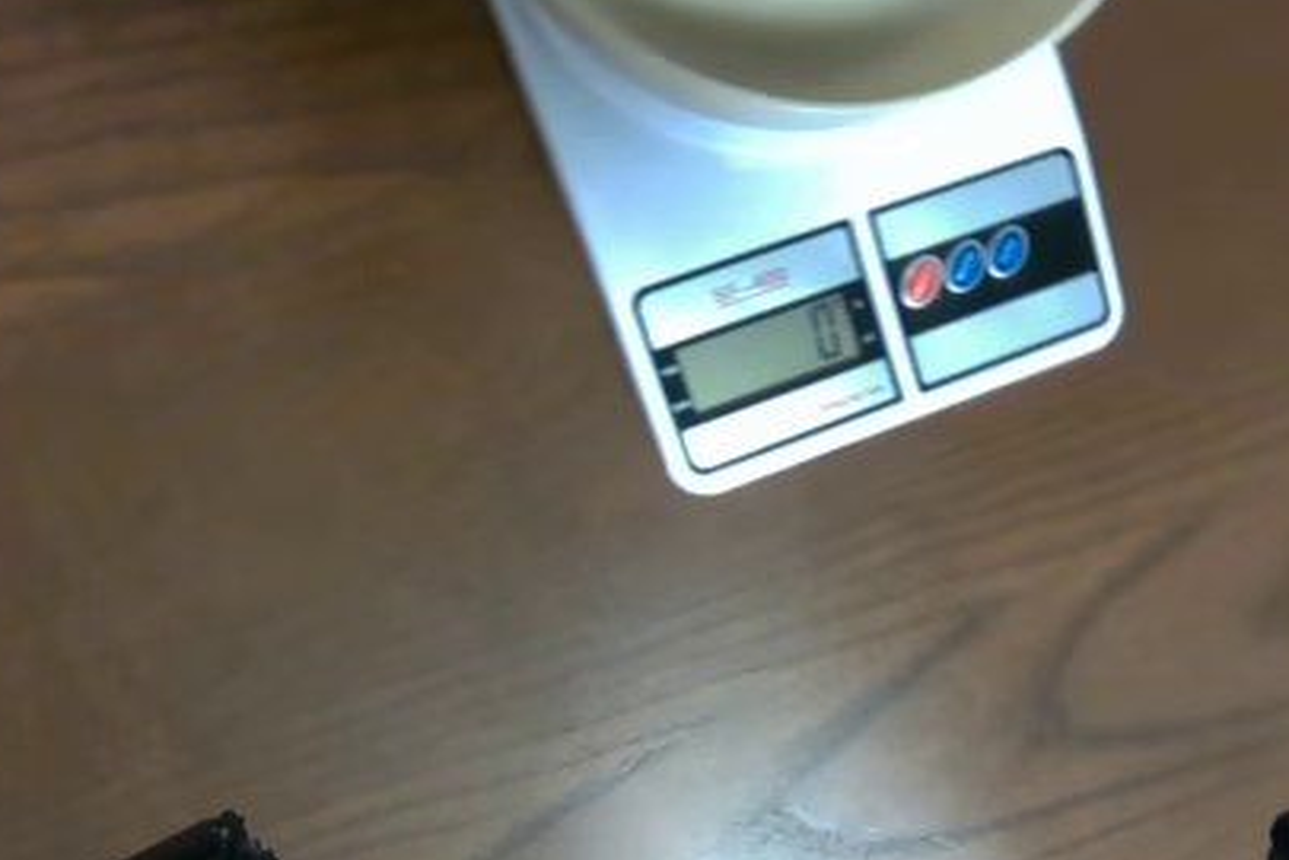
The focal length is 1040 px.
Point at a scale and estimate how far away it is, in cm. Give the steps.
Location: (854, 269)
Opposite edges: (583, 232), (1054, 54)
Span in pixels = √((1054 - 583)² + (232 - 54)²) = 504 px
Actual span ≈ 14.9 cm
Distance = focal length × actual span / span in pixels = 1040 × 14.9 / 504 = 30.7 cm
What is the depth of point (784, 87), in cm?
21.1
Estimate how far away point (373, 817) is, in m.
0.300
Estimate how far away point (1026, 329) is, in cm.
31.7
